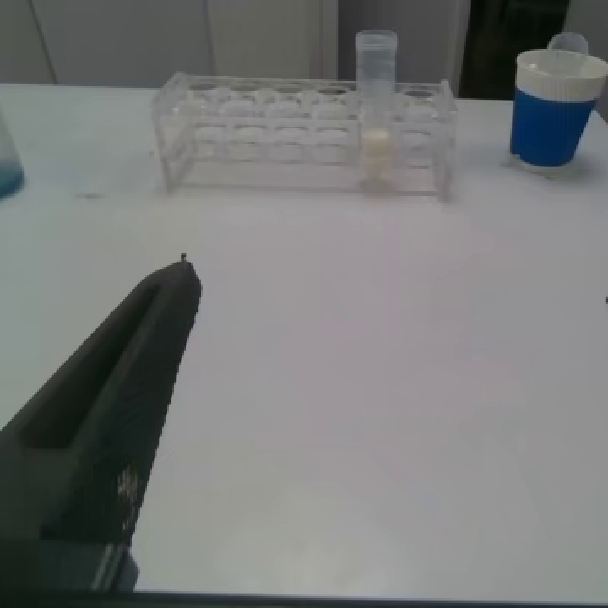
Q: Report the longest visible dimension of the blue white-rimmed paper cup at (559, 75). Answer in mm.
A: 96
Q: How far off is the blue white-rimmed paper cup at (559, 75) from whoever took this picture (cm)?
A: 44.8
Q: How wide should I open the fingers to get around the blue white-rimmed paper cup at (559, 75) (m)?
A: 0.065
